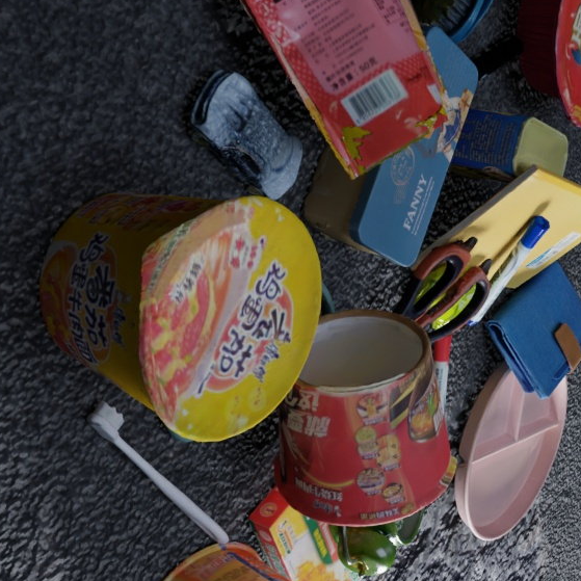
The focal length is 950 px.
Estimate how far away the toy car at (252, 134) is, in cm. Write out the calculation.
Opposite edges: (204, 84), (292, 186)
Real span ≈ 8.8 cm
Span in the image = √((292 - 204)² + (186 - 84)²) = 135 px
Distance from the camera = focal length · real span / span in the image = 950 · 8.8 / 135 = 61.9 cm
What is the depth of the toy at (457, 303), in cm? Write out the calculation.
Opposite edges: (440, 266), (440, 328)
Real span ≈ 5.6 cm
Span in the image = 328 - 266 = 62 px
Distance from the camera = focal length · real span / span in the image = 950 · 5.6 / 62 = 85.8 cm
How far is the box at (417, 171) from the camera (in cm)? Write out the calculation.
Opposite edges: (436, 27), (355, 248)
Real span ≈ 17.9 cm
Span in the image = √((436 - 355)² + (248 - 27)²) = 235 px
Distance from the camera = focal length · real span / span in the image = 950 · 17.9 / 235 = 72.4 cm
